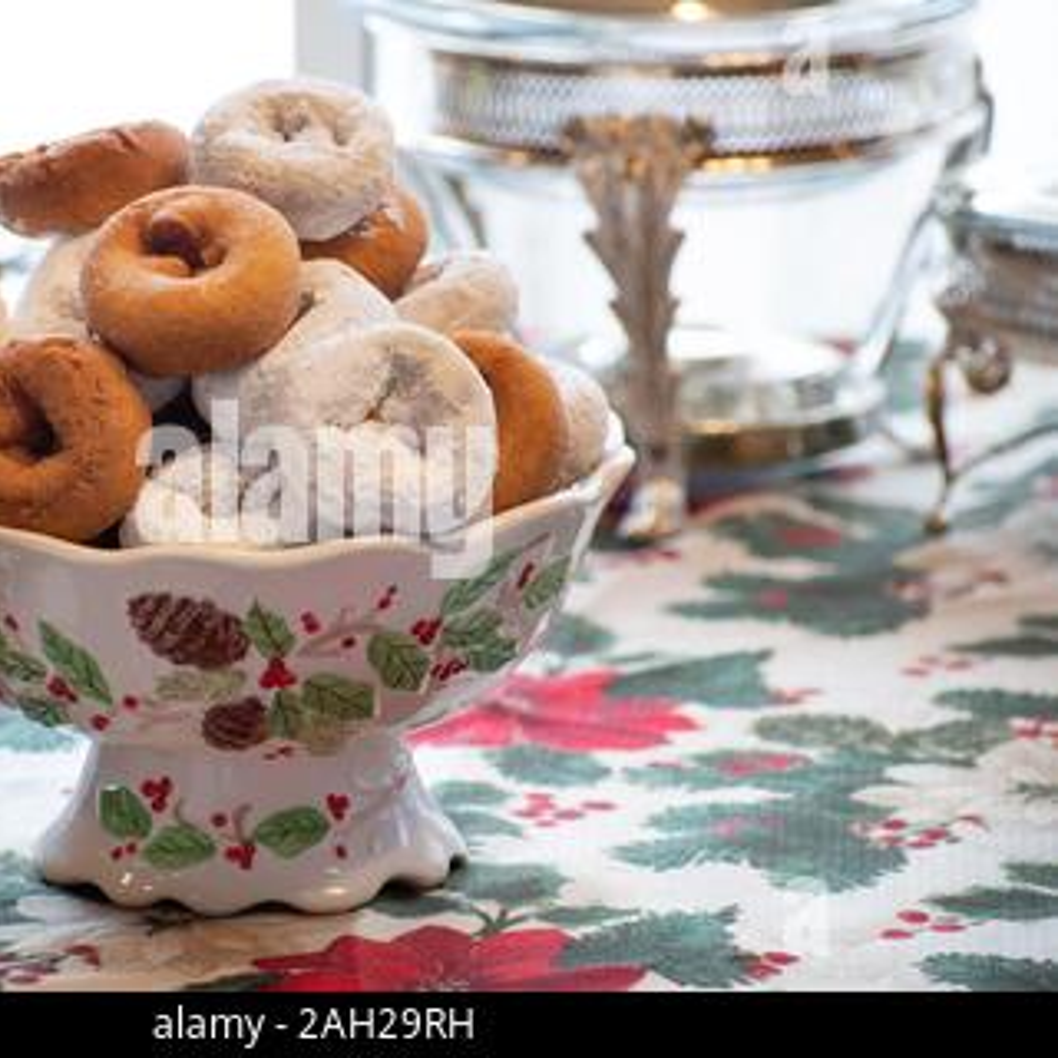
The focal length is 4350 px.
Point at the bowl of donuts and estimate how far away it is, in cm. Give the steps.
Position in the image: (233, 490)
Edge pixels: (147, 127), (325, 907)
Size in the image = sqrt((325 - 147)^2 + (907 - 127)^2) = 800 px
Real size: about 22.2 cm
Depth = focal length * real size / size in the image = 4350 * 22.2 / 800 = 120.7 cm
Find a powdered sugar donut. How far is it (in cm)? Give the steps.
Position in the image: (381, 431)
Edge pixels: (243, 388), (494, 467)
Size in the image = sqrt((494 - 243)^2 + (467 - 388)^2) = 263 px
Real size: about 7.2 cm
Depth = focal length * real size / size in the image = 4350 * 7.2 / 263 = 119.1 cm
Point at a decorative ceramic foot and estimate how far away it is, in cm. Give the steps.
Position in the image: (252, 828)
Edge pixels: (44, 838), (451, 824)
Size in the image = sqrt((451 - 44)^2 + (838 - 824)^2) = 407 px
Real size: about 11.7 cm
Depth = focal length * real size / size in the image = 4350 * 11.7 / 407 = 125.0 cm
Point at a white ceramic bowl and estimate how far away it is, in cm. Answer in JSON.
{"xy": [249, 689], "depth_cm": 120.3}
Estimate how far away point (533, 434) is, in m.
1.210
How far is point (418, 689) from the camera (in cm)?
121.9
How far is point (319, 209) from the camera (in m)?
1.231
